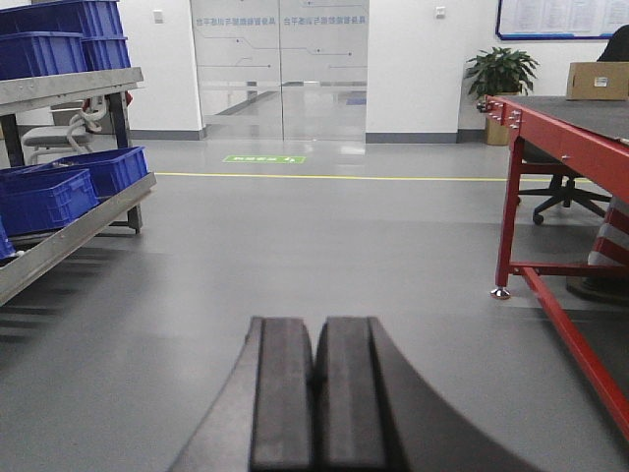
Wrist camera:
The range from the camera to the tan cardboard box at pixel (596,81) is 2043mm.
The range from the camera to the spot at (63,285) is 2163mm.
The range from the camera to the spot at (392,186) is 3559mm.
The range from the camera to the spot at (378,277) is 2190mm.
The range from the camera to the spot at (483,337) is 1752mm.
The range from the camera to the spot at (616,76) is 2035mm.
